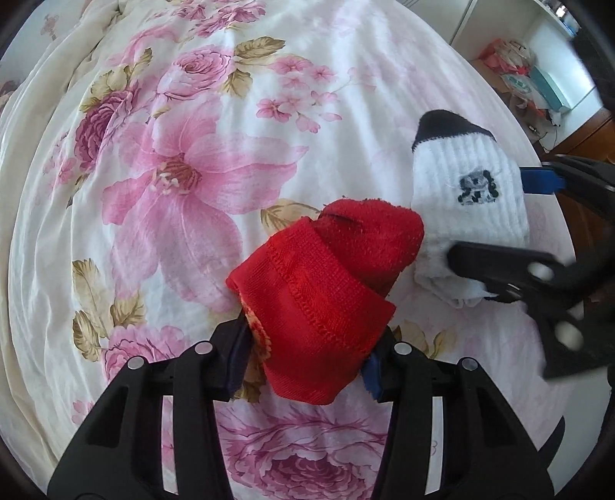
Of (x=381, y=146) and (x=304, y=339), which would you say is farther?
(x=381, y=146)

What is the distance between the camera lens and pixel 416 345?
0.111m

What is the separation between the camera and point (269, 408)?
0.099 metres

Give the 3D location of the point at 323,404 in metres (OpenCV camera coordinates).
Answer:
(0.010, 0.072, 0.089)

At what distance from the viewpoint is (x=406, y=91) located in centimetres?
14.9

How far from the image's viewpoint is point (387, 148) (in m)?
0.136

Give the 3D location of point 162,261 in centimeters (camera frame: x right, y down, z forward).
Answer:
(-7.8, 1.0, 11.5)

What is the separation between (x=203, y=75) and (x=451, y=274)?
231 mm

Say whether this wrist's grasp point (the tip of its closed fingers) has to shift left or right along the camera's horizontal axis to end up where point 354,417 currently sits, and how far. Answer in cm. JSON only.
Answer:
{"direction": "right", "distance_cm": 2.9}

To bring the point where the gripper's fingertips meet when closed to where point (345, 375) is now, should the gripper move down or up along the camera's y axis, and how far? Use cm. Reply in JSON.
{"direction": "down", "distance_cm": 1.9}

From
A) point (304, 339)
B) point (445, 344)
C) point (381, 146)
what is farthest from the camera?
point (381, 146)

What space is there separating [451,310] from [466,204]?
6.3cm

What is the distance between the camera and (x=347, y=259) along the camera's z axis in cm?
8.5

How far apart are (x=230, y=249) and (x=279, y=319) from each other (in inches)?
1.95

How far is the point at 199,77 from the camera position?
14.9cm

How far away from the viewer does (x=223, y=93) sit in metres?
0.144

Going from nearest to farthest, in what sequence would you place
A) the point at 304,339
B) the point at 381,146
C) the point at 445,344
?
the point at 304,339, the point at 445,344, the point at 381,146

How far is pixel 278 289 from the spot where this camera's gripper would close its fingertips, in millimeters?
47

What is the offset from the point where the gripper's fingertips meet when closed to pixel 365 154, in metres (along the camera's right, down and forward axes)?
(0.039, -0.090, 0.004)

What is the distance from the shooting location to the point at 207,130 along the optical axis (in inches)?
5.32

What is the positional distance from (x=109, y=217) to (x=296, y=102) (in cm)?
15.0

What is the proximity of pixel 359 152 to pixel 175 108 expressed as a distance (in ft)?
0.462

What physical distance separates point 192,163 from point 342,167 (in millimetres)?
91

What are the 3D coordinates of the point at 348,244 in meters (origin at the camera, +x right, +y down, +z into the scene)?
(0.017, 0.000, 0.087)

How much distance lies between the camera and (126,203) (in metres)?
0.122

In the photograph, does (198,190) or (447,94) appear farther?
(447,94)
